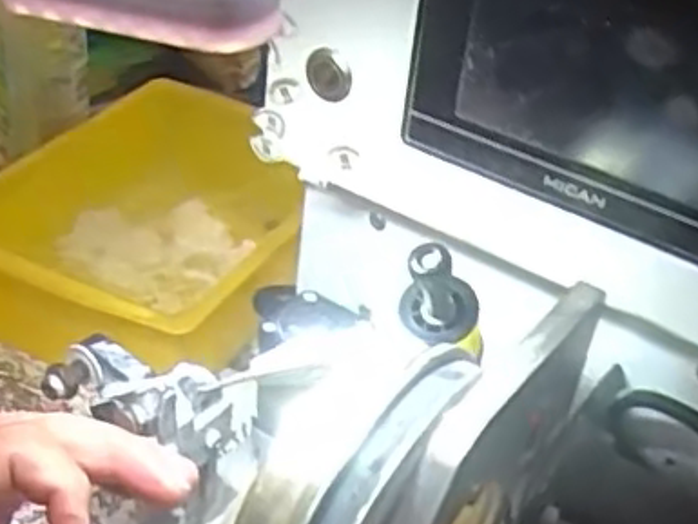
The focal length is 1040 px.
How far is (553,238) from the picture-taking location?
1.208 feet

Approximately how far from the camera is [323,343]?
20.07 inches

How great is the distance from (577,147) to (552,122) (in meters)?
0.012

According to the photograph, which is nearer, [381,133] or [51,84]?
[381,133]

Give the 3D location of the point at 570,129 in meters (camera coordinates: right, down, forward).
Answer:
(0.072, -0.043, 0.346)

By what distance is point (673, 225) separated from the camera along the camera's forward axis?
0.340 metres

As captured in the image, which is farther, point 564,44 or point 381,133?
point 381,133

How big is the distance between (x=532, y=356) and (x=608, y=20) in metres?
0.103

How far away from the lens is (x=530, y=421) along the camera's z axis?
33.2cm

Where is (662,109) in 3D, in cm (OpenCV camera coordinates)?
(9.6, -4.7, 32.5)

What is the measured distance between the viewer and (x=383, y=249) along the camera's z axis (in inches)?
18.55

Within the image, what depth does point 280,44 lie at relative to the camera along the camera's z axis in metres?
0.397

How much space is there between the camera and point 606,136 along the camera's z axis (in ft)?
1.116

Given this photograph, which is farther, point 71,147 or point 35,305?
point 71,147

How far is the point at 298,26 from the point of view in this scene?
15.42 inches

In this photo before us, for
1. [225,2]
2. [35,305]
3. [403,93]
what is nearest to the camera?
[225,2]

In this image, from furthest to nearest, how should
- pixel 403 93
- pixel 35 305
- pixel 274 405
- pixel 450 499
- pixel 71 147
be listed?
1. pixel 71 147
2. pixel 35 305
3. pixel 274 405
4. pixel 403 93
5. pixel 450 499

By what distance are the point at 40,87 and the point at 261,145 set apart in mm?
295

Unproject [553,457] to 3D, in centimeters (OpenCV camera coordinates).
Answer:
(7.5, 7.1, 38.6)

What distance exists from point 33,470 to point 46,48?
1.241 ft

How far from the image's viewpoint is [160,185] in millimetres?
674

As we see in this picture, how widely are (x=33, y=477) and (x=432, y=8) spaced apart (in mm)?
204

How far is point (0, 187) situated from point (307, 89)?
29.0cm
